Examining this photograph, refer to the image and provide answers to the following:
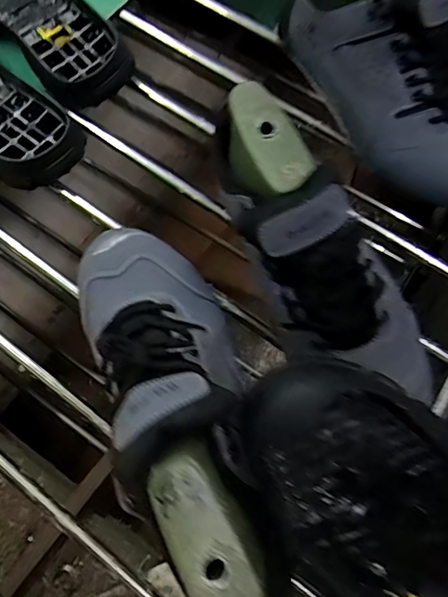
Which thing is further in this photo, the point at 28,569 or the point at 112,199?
the point at 112,199

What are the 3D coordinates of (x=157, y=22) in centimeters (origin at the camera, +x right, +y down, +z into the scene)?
(-13.6, -56.6, 89.0)

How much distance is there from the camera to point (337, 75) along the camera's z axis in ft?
1.34

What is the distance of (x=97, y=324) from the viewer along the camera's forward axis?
336 mm

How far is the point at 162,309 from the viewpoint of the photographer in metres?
0.33

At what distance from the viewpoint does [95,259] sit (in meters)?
0.35

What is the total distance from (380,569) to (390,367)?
121 mm

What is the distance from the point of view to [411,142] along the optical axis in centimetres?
39.4

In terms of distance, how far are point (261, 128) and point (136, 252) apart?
129 mm

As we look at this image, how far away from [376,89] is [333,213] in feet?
0.59

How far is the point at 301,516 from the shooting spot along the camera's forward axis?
0.952 feet

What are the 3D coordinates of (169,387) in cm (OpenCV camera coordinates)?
(-3.1, 4.9, 26.2)

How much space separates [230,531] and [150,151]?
720mm

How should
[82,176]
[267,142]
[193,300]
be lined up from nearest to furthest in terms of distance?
[267,142], [193,300], [82,176]

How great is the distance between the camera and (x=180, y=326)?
32.5cm

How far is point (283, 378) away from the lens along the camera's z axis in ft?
0.85

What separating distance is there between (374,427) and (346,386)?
0.04 metres

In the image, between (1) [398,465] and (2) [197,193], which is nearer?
(1) [398,465]

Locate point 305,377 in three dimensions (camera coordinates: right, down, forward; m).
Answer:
(0.044, 0.042, 0.260)

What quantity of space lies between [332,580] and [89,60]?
480 mm

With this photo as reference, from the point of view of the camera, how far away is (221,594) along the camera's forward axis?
9.94 inches

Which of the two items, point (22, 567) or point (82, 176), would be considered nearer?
point (22, 567)

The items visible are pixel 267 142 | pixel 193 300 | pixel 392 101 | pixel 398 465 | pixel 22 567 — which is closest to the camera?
pixel 398 465
